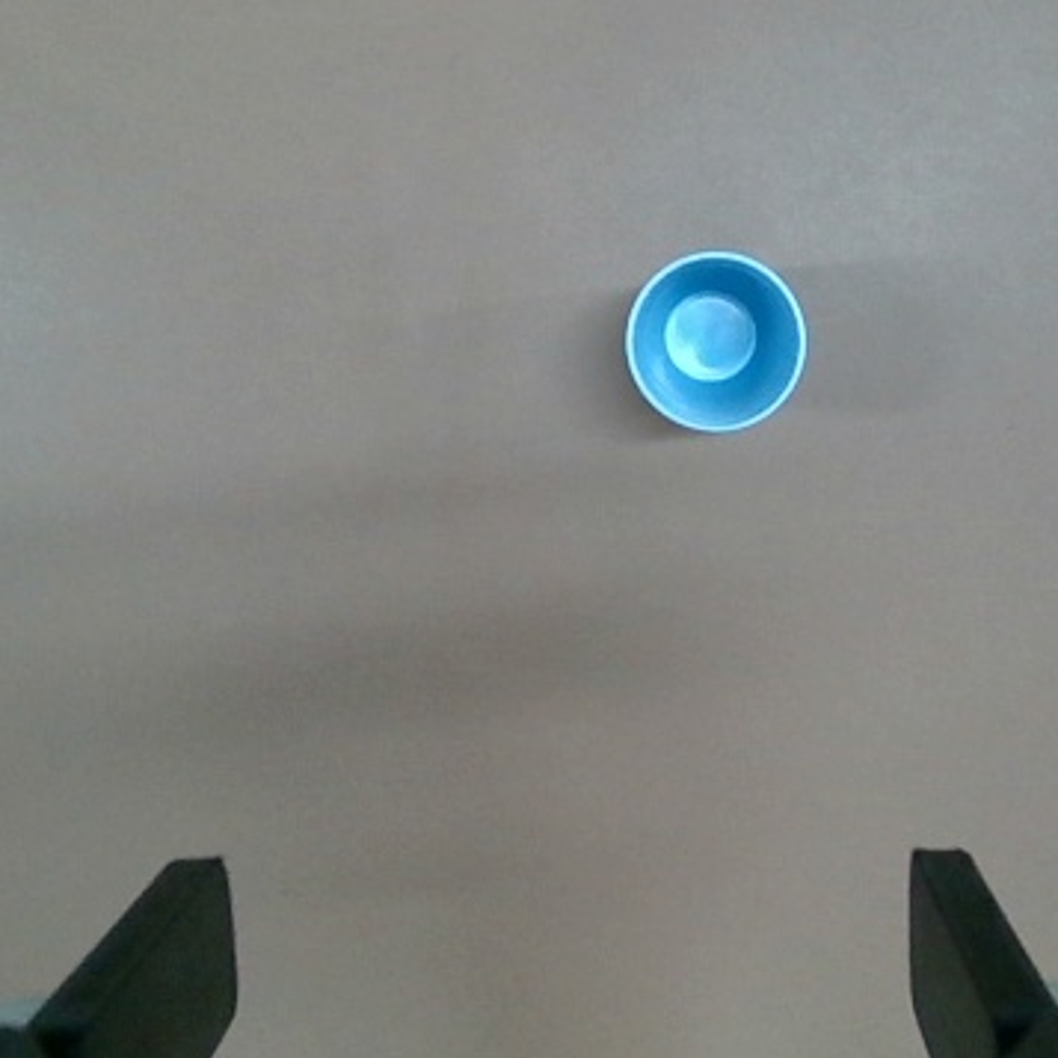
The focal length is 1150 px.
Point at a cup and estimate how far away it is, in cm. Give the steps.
Location: (718, 342)
Opposite edges: (626, 342), (804, 342)
Apparent span = 804 - 626 = 178 px
True span: about 8.7 cm
Depth = focal length * true span / apparent span = 1150 * 8.7 / 178 = 56.2 cm
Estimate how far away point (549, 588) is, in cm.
62.7
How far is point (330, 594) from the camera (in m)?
0.632
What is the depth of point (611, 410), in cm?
61.3
